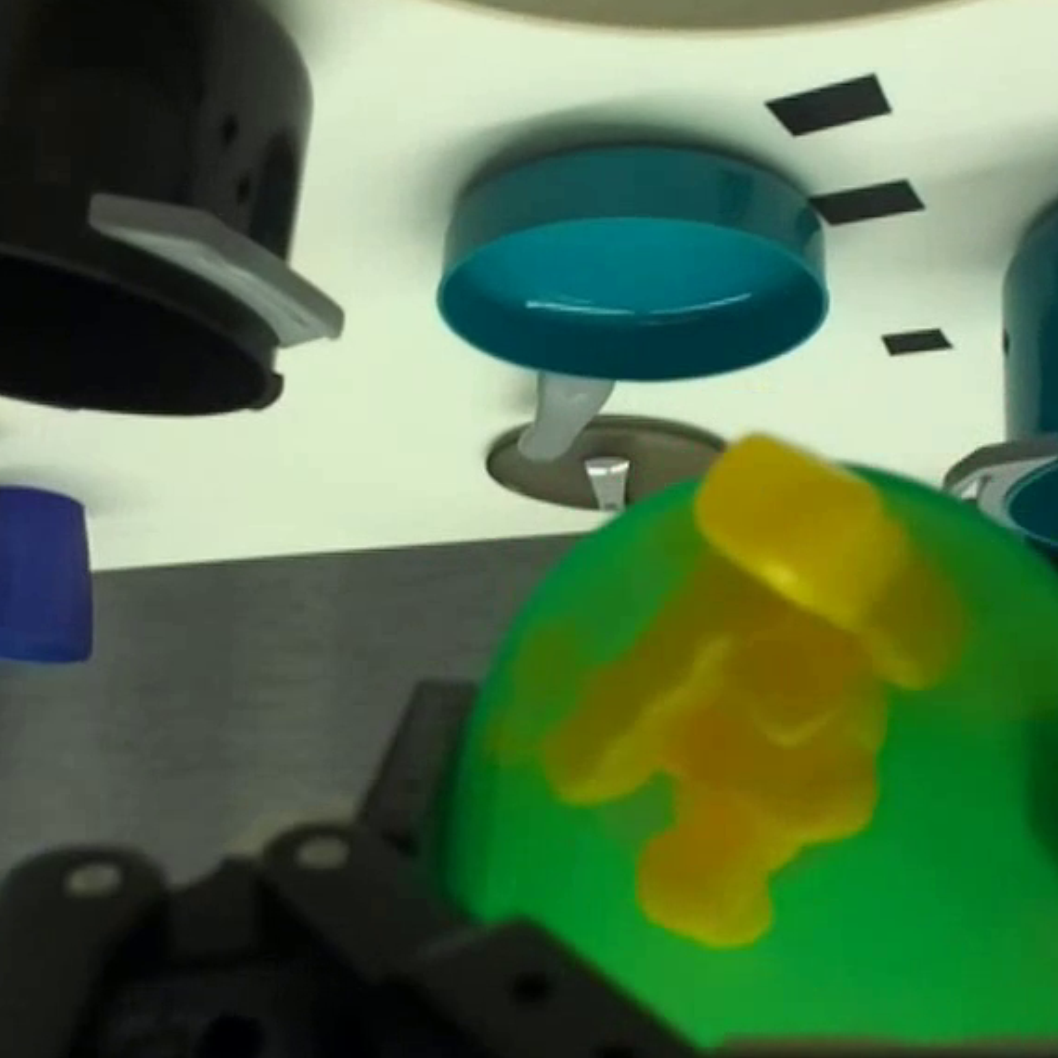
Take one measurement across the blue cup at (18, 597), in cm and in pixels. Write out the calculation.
Actual span ~ 7.7 cm
Opposite edges: (10, 659), (34, 488)
Span in pixels = sqrt((34 - 10)**2 + (659 - 488)**2) = 173 px
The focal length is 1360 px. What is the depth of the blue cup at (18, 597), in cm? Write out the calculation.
Distance = focal length * actual span / span in pixels = 1360 * 7.7 / 173 = 60.5 cm
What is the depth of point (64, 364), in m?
0.33
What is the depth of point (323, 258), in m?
0.41
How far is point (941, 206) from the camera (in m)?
0.37
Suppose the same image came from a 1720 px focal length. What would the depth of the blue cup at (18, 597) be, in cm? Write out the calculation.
Distance = focal length * actual span / span in pixels = 1720 * 7.7 / 173 = 76.6 cm
